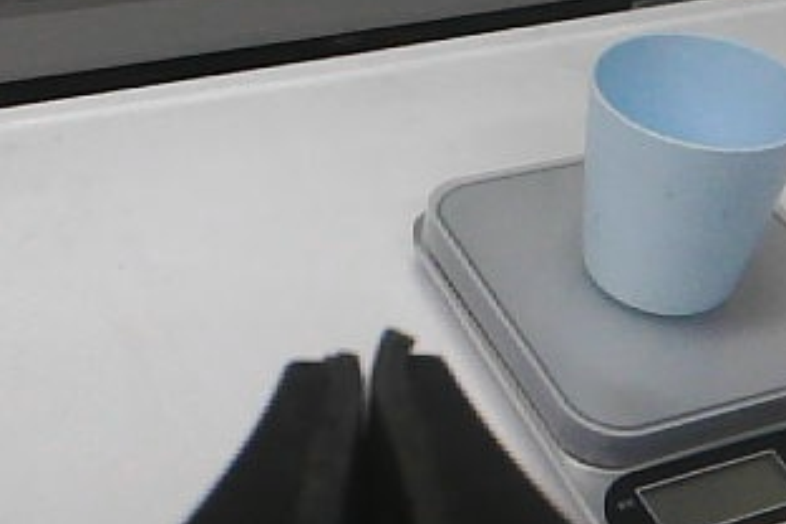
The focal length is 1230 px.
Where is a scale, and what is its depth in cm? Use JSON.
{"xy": [754, 449], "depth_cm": 41.9}
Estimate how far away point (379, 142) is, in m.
0.597
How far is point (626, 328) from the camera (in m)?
0.443
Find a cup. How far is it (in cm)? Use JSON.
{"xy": [699, 119], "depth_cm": 46.2}
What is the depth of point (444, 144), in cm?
59.8
